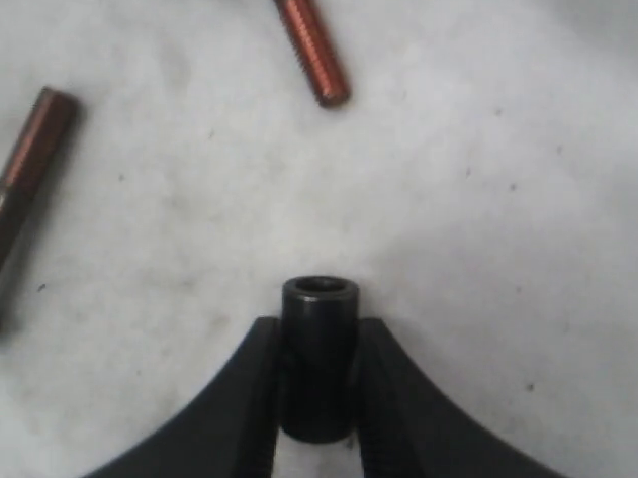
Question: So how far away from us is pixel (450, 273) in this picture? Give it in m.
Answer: approx. 0.127 m

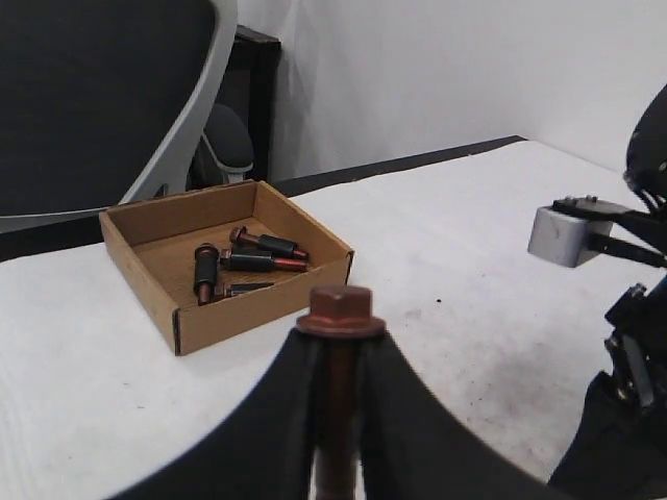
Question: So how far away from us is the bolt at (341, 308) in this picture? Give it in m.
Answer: approx. 0.114 m

